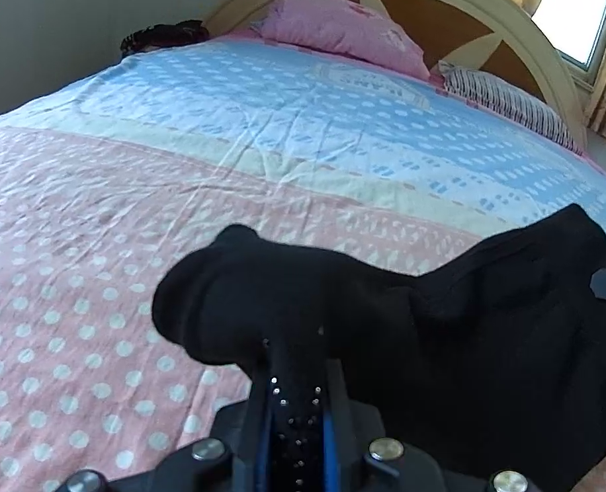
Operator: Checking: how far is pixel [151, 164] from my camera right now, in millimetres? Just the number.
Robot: 375
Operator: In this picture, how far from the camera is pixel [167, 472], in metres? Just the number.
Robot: 0.069
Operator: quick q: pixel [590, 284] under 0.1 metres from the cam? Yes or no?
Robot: No
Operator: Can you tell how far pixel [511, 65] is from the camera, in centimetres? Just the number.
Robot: 155.8
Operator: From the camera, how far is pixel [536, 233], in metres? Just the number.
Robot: 0.215
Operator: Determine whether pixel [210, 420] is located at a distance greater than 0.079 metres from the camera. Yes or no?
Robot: Yes
